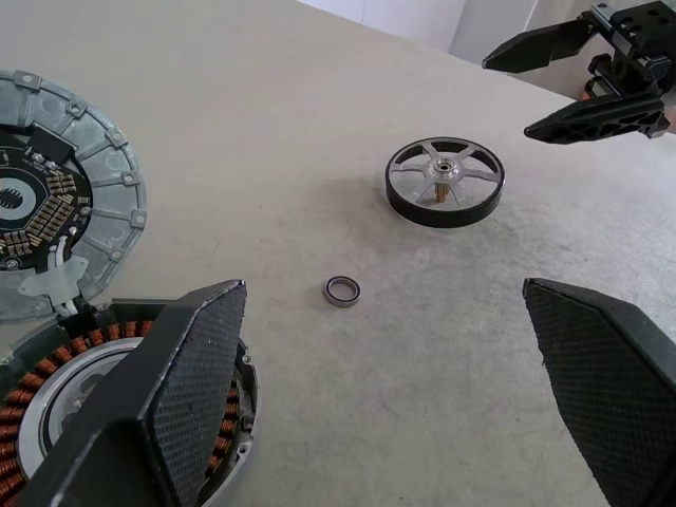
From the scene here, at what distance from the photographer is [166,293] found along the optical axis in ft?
0.661

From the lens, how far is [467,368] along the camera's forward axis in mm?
197

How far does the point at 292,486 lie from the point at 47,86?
161 millimetres

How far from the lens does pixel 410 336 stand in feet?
0.674

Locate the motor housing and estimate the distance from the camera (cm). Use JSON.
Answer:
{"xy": [74, 391], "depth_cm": 13.2}

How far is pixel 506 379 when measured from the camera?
0.195 metres

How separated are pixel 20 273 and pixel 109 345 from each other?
0.037 metres

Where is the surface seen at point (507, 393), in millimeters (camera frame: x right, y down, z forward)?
(78, 64, 190)

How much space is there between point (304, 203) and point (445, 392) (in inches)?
5.69

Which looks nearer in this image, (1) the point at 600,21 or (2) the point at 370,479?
(2) the point at 370,479

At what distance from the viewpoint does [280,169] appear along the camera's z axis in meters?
0.295

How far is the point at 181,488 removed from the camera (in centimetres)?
6.5

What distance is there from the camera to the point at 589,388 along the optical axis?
0.075m

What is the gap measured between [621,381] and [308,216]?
0.686 ft

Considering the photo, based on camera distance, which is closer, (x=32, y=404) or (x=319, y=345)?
(x=32, y=404)

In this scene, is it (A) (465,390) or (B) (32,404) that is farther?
(A) (465,390)

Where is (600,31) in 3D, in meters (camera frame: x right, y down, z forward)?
(0.165, -0.141, 0.259)

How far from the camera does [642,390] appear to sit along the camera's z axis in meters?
0.063
